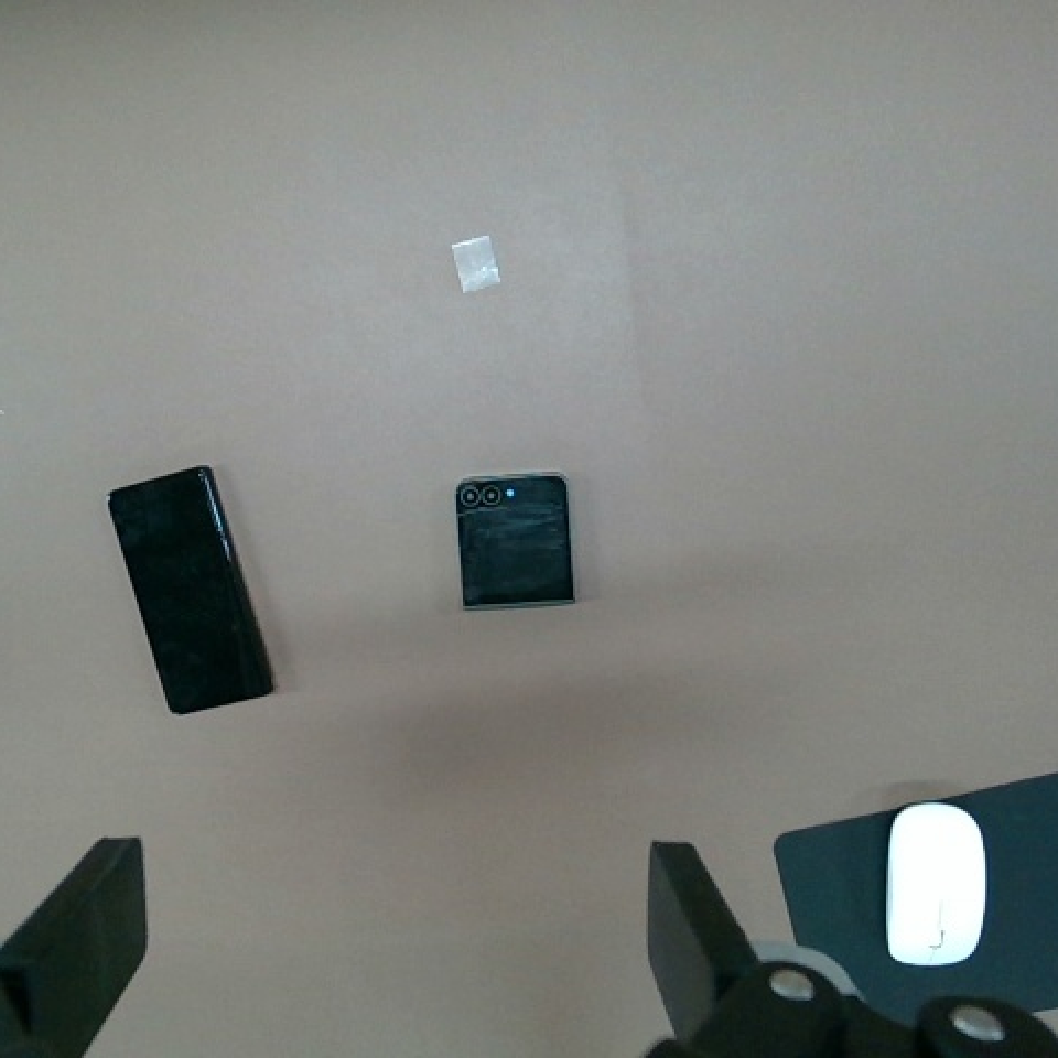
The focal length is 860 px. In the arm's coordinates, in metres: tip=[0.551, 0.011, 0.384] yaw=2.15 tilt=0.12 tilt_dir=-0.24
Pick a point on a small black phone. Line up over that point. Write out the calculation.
Small black phone: pixel (514, 541)
Where the gripper would land: (489, 532)
Offset right in the picture: about 0.016 m
Offset up in the picture: about -0.005 m
Picture right, in the arm's axes = (cos(yaw), sin(yaw)) = (cos(2.15), sin(2.15)) = (-0.547, 0.837)
Picture up, in the arm's axes = (-sin(yaw), cos(yaw)) = (-0.837, -0.547)
Move = offset right * picture right + offset up * picture up = 0.016 * (-0.547, 0.837) + (-0.005) * (-0.837, -0.547) = (-0.005, 0.016) m
Goal = tip + move = (0.551, 0.011) + (-0.005, 0.016) = (0.546, 0.027) m
Length of the move = sqrt((-0.005)^2 + 0.016^2) = 0.017 m
Lined up to begin with (within 0.02 m)? 0.017 < 0.02, so yes
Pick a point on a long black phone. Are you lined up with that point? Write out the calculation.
Long black phone: pixel (188, 589)
Where the gripper would land: (489, 532)
Offset right in the picture: about -0.200 m
Offset up in the picture: about -0.037 m
Picture right, in the arm's axes = (cos(yaw), sin(yaw)) = (cos(2.15), sin(2.15)) = (-0.547, 0.837)
Picture up, in the arm's axes = (-sin(yaw), cos(yaw)) = (-0.837, -0.547)
Move = offset right * picture right + offset up * picture up = -0.200 * (-0.547, 0.837) + (-0.037) * (-0.837, -0.547) = (0.140, -0.147) m
Goal = tip + move = (0.551, 0.011) + (0.140, -0.147) = (0.691, -0.136) m
Length of the move = sqrt(0.140^2 + (-0.147)^2) = 0.203 m
Lined up (within 0.02 m)? 0.203 >= 0.02, so no
